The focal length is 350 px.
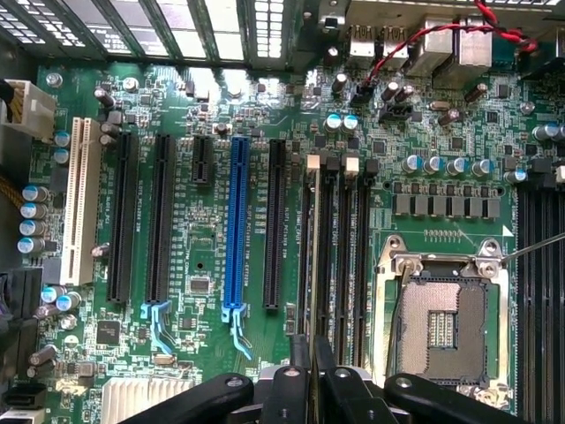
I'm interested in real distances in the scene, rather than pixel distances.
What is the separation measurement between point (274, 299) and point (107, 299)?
87mm

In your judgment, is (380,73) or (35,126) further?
(380,73)

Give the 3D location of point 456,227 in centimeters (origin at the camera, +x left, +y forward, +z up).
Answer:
(-9.9, 19.6, -0.7)

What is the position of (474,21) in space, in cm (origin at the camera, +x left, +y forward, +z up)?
(-9.6, 17.2, 9.7)

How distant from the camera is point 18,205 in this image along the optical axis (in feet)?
0.60

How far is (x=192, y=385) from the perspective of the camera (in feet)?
0.60

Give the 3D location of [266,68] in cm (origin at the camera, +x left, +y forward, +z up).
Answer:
(0.9, 19.7, 8.4)

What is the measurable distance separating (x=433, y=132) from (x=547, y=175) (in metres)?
0.06

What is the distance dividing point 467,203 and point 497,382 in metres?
0.10

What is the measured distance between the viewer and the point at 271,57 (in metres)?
0.19

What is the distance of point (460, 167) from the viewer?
0.19 m

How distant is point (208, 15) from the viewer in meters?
0.15

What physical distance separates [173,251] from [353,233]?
0.10m

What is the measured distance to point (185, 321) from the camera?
0.611 ft

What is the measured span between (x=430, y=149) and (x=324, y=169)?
0.209 feet

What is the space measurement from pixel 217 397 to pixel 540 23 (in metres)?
0.23

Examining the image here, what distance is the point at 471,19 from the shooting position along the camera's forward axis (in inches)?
6.74

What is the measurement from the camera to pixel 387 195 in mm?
196

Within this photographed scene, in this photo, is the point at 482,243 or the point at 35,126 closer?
the point at 35,126

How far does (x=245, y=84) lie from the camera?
0.647ft
